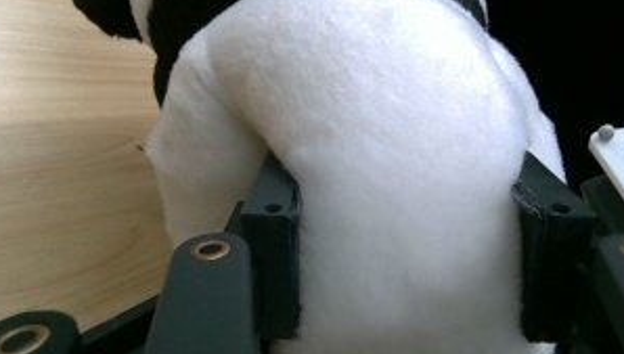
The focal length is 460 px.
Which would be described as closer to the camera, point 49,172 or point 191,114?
point 191,114

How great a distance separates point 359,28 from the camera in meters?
0.084

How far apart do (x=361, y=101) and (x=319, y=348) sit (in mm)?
45

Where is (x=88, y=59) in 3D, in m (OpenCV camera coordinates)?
(-0.142, -0.075, 0.301)

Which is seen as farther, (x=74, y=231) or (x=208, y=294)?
(x=74, y=231)

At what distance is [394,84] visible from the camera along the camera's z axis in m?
0.082

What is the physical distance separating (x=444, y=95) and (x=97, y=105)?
0.248 metres

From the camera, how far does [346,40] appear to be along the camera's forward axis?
3.30 inches

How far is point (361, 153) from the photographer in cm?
8.1

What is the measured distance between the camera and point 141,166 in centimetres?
26.3

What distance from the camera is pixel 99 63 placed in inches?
11.95

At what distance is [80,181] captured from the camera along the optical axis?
23.8 centimetres

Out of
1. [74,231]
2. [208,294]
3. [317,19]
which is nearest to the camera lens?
[208,294]

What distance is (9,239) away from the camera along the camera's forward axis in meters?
0.202

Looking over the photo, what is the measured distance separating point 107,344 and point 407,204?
0.052 meters

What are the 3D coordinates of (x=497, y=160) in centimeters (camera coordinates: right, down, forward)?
(3.5, -0.3, 8.2)

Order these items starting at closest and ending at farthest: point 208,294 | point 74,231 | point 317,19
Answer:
point 208,294 < point 317,19 < point 74,231

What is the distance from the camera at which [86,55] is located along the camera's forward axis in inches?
11.91

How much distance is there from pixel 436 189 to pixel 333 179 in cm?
1.8

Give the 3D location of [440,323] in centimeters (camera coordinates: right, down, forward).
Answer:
(2.3, 2.6, 7.9)

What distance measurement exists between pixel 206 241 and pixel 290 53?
0.038 m

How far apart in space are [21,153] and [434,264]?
0.225 metres
